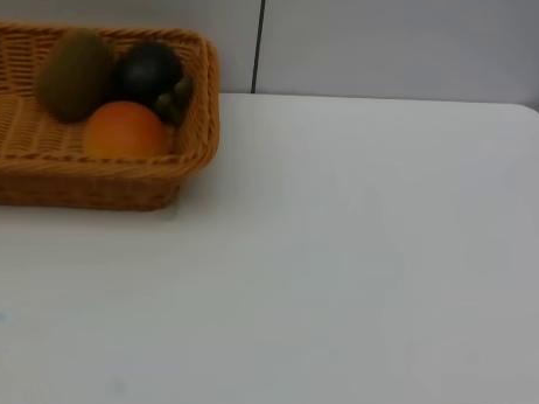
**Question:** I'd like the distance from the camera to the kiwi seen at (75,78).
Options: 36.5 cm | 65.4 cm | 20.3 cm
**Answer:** 65.4 cm

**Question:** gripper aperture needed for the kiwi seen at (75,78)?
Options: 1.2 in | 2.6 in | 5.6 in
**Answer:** 2.6 in

